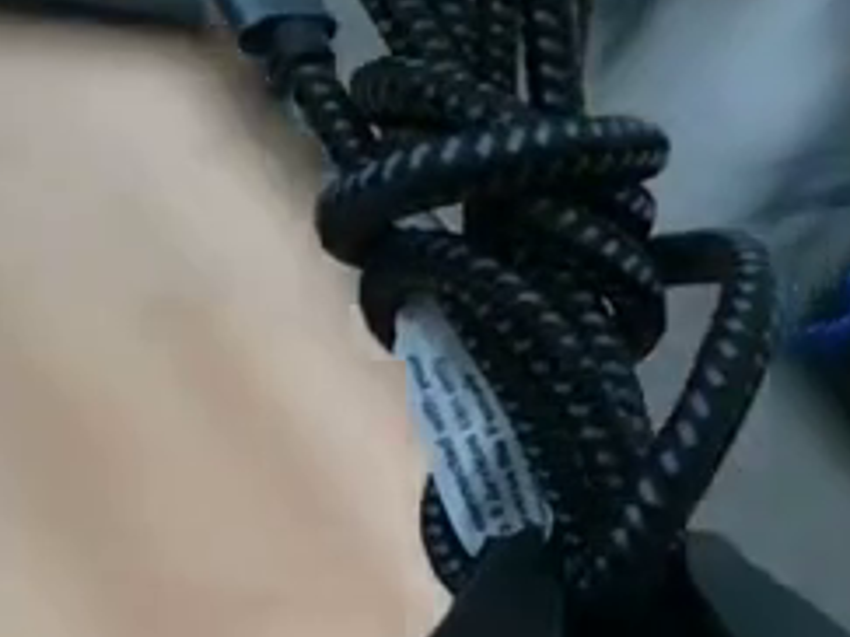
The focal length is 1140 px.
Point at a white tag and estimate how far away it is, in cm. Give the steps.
Position in the image: (477, 463)
Edges: (409, 305), (507, 533)
Apparent size = √((507 - 409)² + (533 - 305)²) = 248 px
Physical size ≈ 2.7 cm
Distance = focal length · physical size / apparent size = 1140 · 2.7 / 248 = 12.4 cm
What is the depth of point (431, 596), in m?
0.45
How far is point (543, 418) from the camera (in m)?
0.11
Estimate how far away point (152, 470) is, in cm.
41.8
